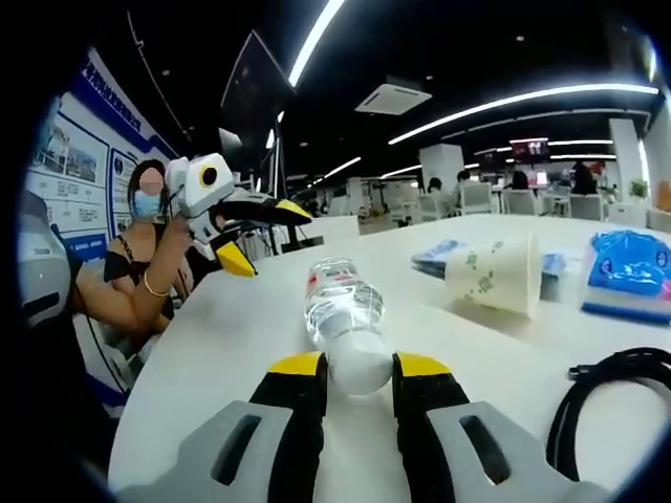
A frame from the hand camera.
Quick one: pixel 527,193 or pixel 211,234, which is farther out from the camera? Return JSON.

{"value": "pixel 527,193"}

How far does the camera sit from pixel 460,227, in m? Return JSON.

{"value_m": 0.69}

What's the range from the camera to pixel 514,147, in m? Return JSON.

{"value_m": 2.29}

Along the viewing direction, how far away is pixel 252,167, in m? Return JSON.

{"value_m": 1.45}

From the camera's point of view, is pixel 474,105 more than 5 m away? Return JSON.

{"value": false}

